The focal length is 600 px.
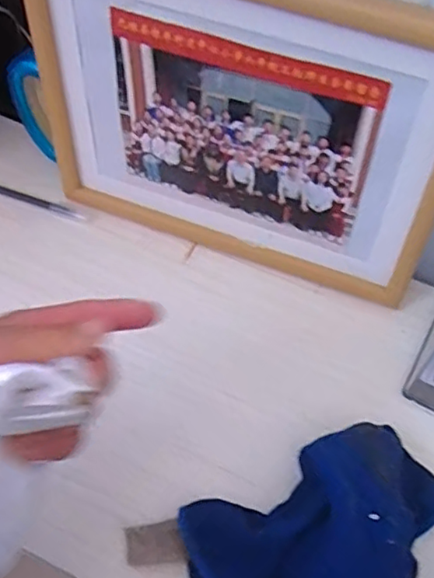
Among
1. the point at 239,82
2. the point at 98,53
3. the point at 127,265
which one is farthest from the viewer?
the point at 127,265

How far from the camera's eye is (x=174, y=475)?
17.98 inches

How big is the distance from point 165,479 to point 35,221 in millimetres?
253

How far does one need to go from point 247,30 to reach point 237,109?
0.053 metres

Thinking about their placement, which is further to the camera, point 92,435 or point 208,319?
point 208,319

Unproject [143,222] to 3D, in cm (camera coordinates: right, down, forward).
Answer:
(-6.5, -5.9, 55.4)

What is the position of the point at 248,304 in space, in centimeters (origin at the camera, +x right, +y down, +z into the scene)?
(2.7, 1.4, 51.1)

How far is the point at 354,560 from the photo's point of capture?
1.164 ft

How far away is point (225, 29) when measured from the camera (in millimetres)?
407

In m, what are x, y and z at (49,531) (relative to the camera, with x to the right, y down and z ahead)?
(-0.114, 0.166, 0.411)

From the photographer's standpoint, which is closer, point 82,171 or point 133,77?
point 133,77

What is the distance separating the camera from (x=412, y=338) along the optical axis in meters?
0.485

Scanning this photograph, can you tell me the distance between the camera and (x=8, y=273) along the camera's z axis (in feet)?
1.728

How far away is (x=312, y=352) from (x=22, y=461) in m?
0.269

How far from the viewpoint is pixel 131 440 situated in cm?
46.3

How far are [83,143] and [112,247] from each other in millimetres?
89

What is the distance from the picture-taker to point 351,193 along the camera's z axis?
44.5 cm

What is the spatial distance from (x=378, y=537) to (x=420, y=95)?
27.6 centimetres

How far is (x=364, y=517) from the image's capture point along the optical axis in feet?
1.190

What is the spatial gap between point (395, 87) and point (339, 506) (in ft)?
0.871

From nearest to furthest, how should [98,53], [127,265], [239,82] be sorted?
1. [239,82]
2. [98,53]
3. [127,265]

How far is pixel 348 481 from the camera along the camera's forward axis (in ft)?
1.236

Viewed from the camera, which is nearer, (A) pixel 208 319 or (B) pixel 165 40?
(B) pixel 165 40
